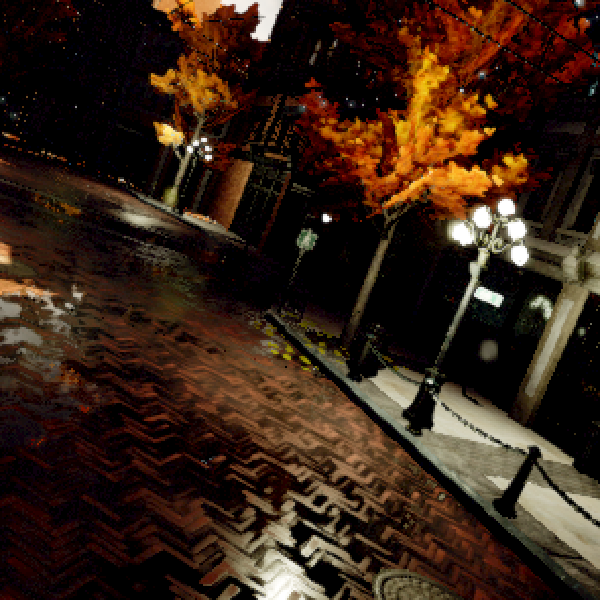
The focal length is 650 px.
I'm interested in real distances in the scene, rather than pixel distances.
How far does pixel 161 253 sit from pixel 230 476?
485 inches

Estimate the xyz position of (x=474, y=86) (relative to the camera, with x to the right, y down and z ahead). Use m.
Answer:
(3.28, -4.02, 11.94)

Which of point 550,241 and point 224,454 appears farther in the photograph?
point 550,241

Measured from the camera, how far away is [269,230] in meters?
26.5

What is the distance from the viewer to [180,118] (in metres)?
31.8

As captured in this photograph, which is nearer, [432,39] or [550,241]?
[432,39]

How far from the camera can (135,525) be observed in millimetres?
4882

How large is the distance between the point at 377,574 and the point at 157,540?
1899 millimetres

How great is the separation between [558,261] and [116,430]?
34.3 feet

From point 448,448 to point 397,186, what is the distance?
15.8ft

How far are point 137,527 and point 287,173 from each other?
22765 millimetres

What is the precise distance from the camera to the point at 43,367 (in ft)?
23.1

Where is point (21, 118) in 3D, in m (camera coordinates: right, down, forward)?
(-16.38, -10.71, 37.90)

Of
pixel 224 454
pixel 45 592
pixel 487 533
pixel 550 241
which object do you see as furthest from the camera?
pixel 550 241

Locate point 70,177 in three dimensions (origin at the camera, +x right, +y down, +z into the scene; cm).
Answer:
(-1016, -545, 2864)

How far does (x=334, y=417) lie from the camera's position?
9.33 m

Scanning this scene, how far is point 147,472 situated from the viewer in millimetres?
5707

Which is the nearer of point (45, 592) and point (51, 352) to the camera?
point (45, 592)

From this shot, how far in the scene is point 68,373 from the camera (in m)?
7.15

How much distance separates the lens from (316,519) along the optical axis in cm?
609

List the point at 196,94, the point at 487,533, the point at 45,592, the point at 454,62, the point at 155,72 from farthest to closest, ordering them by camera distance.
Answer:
the point at 155,72 → the point at 196,94 → the point at 454,62 → the point at 487,533 → the point at 45,592

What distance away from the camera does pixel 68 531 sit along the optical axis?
14.8 feet

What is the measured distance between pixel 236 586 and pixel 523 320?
445 inches
